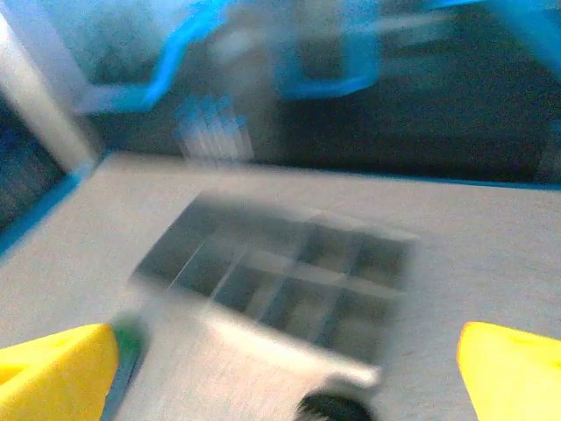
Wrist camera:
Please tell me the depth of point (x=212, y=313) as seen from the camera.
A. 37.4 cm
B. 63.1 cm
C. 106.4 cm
A
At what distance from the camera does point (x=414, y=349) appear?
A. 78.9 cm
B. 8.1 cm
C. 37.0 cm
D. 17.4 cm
C
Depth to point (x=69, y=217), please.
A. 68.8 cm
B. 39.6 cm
A
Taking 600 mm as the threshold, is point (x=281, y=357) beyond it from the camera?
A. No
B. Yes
A
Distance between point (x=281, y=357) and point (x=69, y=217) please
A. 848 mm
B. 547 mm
B
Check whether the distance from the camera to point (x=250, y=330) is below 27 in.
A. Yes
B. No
A
